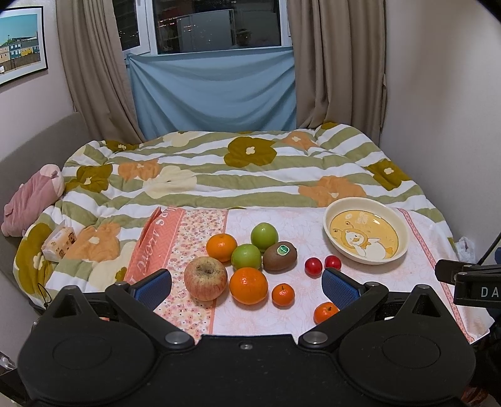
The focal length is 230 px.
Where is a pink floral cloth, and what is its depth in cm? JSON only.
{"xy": [282, 219], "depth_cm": 51.8}
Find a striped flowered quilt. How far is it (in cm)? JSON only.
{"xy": [219, 169], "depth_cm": 105.0}
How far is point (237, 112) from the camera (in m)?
1.514
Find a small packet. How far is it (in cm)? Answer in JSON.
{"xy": [58, 241], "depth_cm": 63.3}
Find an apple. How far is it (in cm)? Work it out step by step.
Pixel: (205, 278)
Edge pixels: (183, 279), (227, 279)
Apparent size = 227 - 183 = 44 px
Physical size ≈ 6.8 cm
Depth = focal length × physical size / apparent size = 230 × 6.8 / 44 = 35.5 cm
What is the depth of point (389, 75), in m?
1.081
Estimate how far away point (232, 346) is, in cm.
5.8
